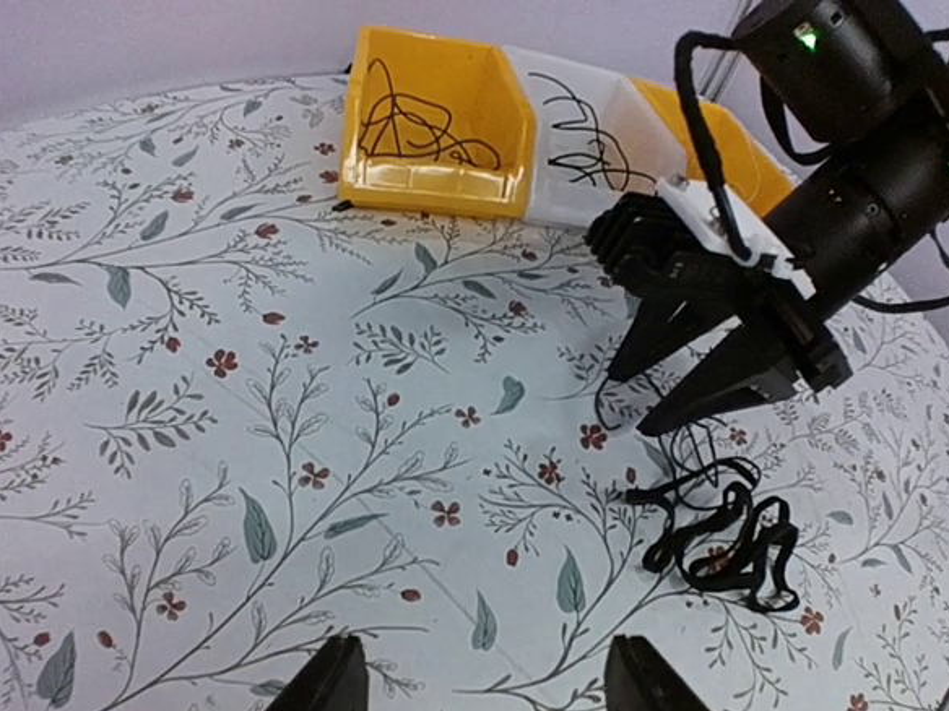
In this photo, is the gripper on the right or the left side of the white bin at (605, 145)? Left
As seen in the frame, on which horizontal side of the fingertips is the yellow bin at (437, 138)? Left
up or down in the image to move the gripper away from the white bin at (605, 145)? Down
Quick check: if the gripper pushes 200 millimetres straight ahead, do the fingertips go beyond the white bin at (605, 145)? No
